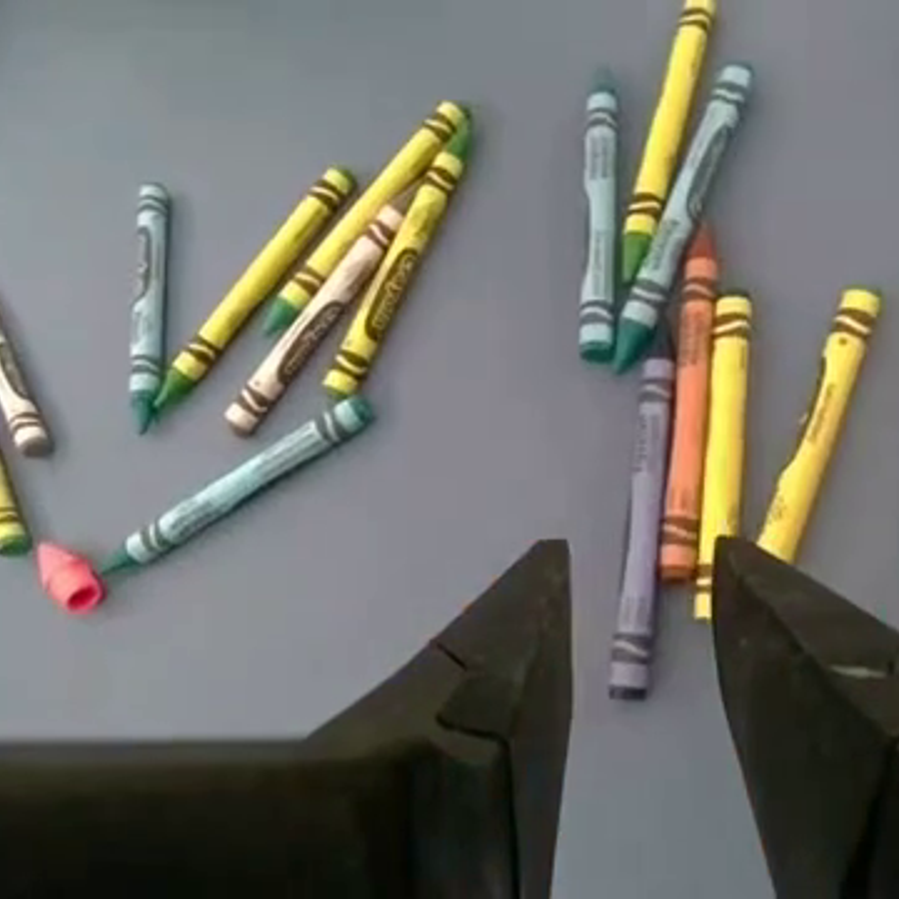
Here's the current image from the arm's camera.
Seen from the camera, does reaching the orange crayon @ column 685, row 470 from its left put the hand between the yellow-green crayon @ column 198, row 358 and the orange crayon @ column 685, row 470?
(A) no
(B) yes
B
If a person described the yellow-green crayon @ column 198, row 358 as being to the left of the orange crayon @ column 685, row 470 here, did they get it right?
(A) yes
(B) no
A
